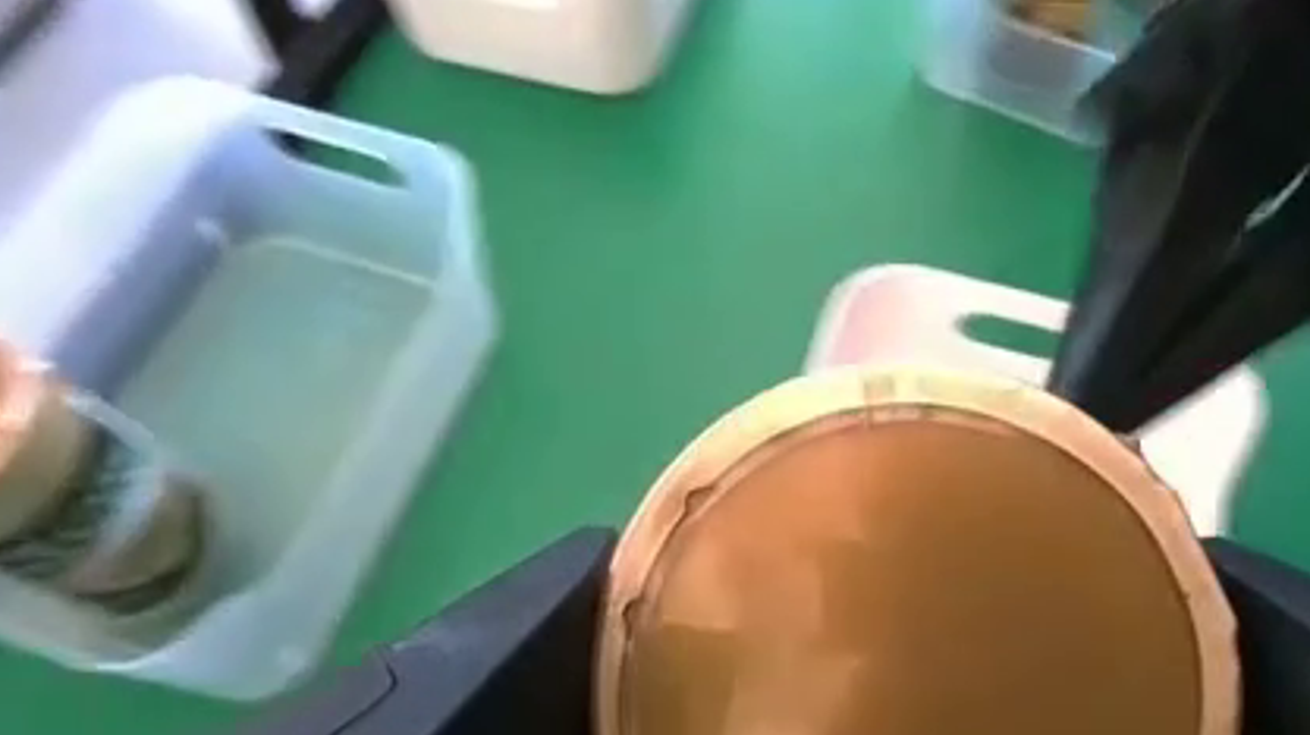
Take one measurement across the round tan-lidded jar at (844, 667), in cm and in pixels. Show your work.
True span: about 5.5 cm
Endpoints: (598, 667), (1236, 667)
Apparent span = 1236 - 598 = 638 px
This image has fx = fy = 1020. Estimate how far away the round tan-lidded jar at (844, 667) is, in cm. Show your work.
Distance from the camera = focal length * true span / apparent span = 1020 * 5.5 / 638 = 8.8 cm
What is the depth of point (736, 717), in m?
0.089
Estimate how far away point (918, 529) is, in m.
0.088
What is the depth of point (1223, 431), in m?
0.336
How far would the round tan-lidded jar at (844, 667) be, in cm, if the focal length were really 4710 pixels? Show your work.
Distance from the camera = focal length * true span / apparent span = 4710 * 5.5 / 638 = 40.6 cm
